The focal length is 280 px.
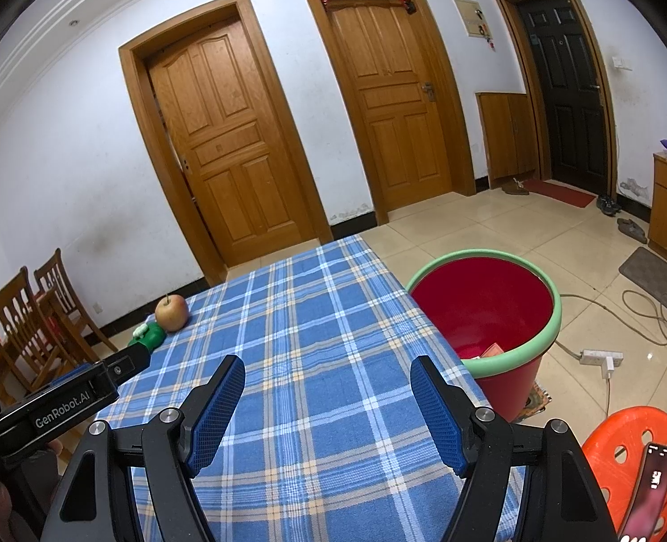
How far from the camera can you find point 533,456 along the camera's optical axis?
5.5 cm

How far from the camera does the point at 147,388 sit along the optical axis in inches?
13.07

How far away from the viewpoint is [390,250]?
5.530 ft

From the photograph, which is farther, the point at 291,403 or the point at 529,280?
the point at 529,280

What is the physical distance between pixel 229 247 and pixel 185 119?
3.654 feet

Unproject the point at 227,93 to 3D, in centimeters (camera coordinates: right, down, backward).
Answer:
(-75.9, -130.0, -158.7)

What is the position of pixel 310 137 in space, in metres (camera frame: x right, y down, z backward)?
(-0.149, -0.883, -1.673)

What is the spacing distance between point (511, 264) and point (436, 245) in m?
1.25

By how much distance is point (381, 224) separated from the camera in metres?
2.06

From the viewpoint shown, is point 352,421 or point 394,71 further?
point 394,71

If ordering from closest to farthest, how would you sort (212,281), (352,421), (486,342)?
(352,421) < (486,342) < (212,281)

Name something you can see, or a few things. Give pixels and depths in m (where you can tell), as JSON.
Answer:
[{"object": "toy", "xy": [151, 336], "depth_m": 0.428}, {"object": "orange plastic stool", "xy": [612, 445]}, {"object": "lit phone", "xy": [648, 493]}, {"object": "red bucket", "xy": [537, 337], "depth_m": 0.233}]

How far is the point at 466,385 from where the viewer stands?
21.8 centimetres

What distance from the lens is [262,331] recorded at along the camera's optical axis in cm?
38.7

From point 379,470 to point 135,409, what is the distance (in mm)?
358

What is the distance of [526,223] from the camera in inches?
58.79

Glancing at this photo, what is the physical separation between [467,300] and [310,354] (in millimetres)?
310

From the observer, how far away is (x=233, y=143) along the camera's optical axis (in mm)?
1775
